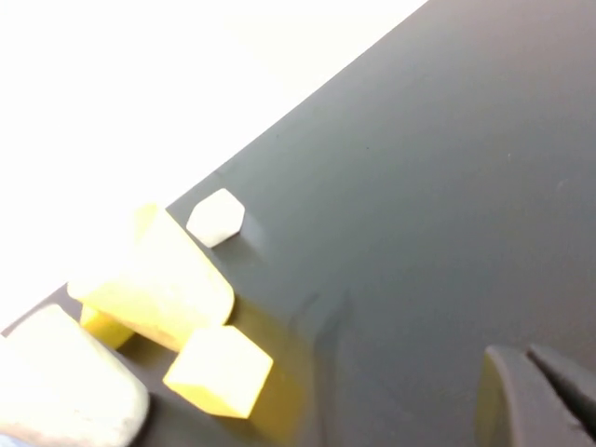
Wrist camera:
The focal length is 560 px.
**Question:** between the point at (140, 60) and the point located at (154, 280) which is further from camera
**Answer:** the point at (140, 60)

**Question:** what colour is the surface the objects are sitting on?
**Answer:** it's dark grey.

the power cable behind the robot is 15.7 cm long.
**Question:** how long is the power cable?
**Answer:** the power cable is 15.7 cm long.

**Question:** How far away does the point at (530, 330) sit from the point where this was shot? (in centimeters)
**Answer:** 21.6 cm

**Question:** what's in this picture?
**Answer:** a few yellow and whitish block-like objects sit near the edge of a dark surface, with a very bright background and part of a gripper in the bottom right corner.

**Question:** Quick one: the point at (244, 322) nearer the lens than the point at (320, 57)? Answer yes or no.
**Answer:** yes

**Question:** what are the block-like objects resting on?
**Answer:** they're resting on a flat, dark surface.

